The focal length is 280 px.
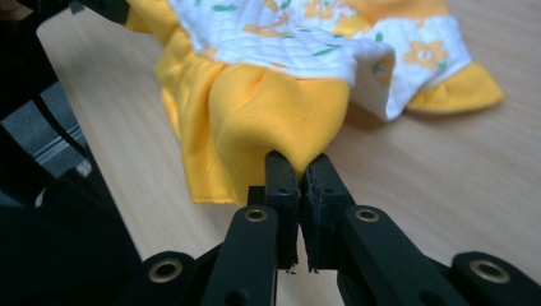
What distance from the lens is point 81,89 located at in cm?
31.4

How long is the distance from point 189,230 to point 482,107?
8.46 inches

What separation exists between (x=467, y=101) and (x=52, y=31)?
541 mm

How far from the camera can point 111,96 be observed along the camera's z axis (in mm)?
293

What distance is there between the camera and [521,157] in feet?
0.538

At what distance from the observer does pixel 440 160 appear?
0.174 metres

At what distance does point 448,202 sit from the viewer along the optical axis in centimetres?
16.0

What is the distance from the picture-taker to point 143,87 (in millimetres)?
288

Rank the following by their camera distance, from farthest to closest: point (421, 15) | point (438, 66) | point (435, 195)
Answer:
point (421, 15) > point (438, 66) > point (435, 195)

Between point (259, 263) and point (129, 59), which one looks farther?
point (129, 59)

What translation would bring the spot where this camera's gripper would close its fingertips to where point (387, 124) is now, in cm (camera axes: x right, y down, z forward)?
(7.5, -2.7, 8.5)

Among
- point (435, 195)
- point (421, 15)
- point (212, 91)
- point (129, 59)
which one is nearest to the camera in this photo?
point (212, 91)

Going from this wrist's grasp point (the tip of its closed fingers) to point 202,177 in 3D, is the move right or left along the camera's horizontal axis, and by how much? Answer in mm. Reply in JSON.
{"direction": "left", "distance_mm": 42}

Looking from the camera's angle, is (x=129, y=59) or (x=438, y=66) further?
(x=129, y=59)

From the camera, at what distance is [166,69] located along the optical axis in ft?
0.656

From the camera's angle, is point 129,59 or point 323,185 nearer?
point 323,185

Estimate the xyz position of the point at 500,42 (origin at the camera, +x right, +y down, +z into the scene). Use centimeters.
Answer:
(17.9, -8.5, 21.4)

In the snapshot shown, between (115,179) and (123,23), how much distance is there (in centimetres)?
13.4

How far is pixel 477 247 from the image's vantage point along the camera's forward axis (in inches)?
5.68

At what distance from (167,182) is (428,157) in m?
0.184

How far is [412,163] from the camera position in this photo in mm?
177

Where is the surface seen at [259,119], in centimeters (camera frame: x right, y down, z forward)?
(-0.3, -1.1, 9.1)

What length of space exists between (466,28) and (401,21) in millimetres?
63

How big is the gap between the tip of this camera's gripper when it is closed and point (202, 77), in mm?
57

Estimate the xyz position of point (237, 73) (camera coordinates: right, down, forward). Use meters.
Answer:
(-0.012, -0.031, 0.107)

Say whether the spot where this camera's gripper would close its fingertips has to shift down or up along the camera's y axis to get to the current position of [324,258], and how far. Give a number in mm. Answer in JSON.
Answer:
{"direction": "down", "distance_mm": 22}

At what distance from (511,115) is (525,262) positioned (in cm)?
9.5
